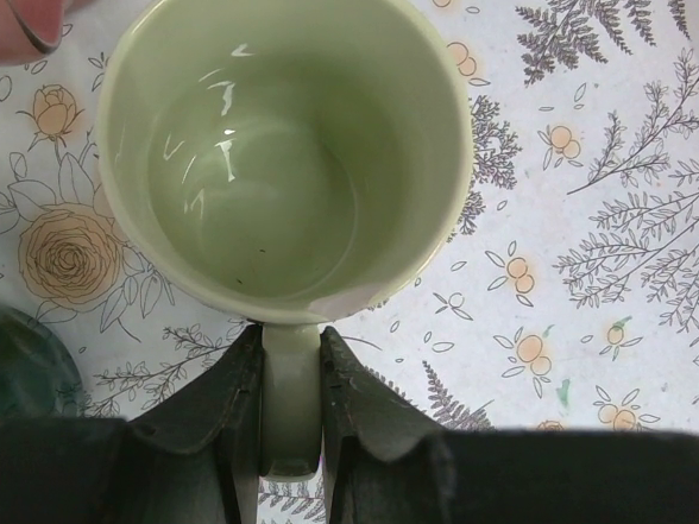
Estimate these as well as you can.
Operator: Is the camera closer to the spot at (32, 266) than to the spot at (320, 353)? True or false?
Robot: false
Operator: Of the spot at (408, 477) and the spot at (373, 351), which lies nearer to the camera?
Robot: the spot at (408, 477)
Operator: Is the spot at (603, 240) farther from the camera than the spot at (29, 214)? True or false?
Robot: true
